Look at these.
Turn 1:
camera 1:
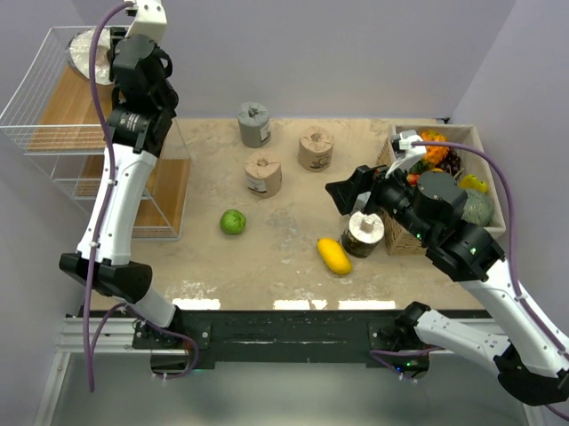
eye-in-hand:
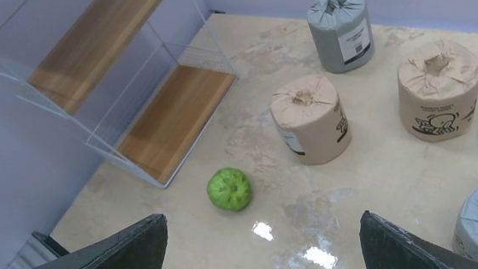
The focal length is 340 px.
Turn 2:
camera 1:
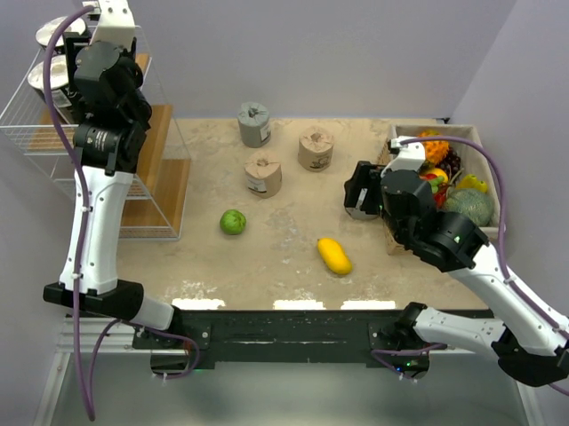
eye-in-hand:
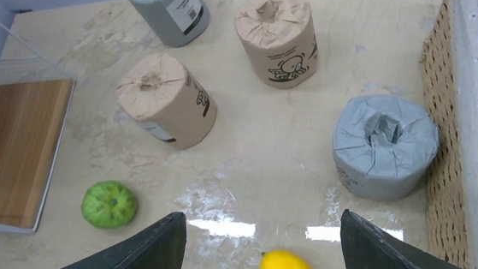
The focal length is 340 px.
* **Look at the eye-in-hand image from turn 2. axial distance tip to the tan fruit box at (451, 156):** 16.7 centimeters
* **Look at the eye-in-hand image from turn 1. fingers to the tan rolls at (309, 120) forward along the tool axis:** 29.9 centimeters
